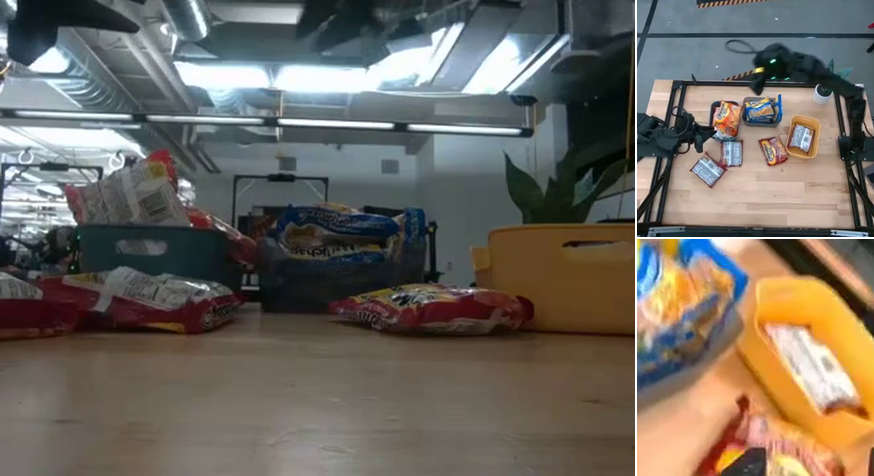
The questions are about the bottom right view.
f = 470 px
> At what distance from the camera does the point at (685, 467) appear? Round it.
42 centimeters from the camera.
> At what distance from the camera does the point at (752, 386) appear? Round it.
54 centimeters from the camera.
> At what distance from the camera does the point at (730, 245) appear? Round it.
70 centimeters from the camera.
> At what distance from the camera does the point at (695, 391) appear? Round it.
49 centimeters from the camera.
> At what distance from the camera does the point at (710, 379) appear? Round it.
51 centimeters from the camera.
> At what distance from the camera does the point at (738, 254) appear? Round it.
72 centimeters from the camera.
